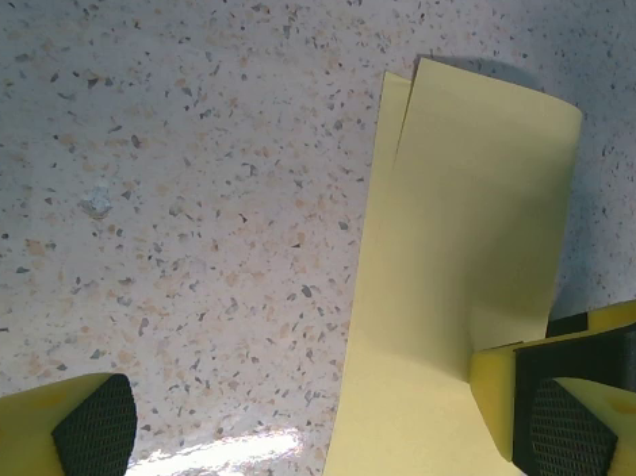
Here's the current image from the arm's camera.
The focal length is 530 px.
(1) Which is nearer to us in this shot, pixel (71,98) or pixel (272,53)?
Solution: pixel (71,98)
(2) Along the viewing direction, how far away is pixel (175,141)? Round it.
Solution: 15 cm
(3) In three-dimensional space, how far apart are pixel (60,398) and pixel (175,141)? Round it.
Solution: 9 cm
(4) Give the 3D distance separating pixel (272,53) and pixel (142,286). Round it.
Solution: 8 cm
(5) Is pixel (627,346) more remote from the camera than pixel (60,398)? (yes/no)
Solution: yes
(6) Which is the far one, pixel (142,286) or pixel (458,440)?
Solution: pixel (458,440)
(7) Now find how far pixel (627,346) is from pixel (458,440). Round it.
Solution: 10 cm
